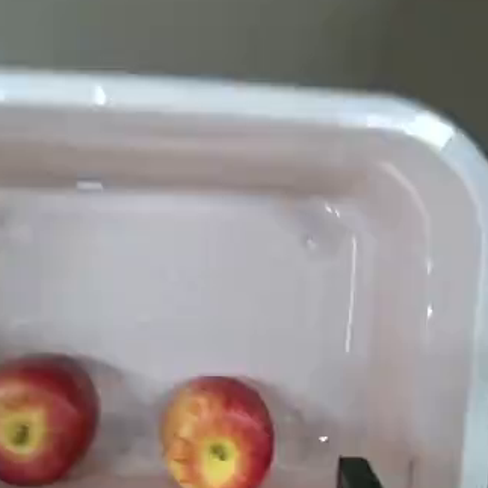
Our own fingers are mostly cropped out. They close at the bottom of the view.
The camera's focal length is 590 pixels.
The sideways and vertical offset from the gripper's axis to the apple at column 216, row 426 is 1.4 cm right and 5.4 cm down.
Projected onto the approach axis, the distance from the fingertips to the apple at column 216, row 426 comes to 16.4 cm.
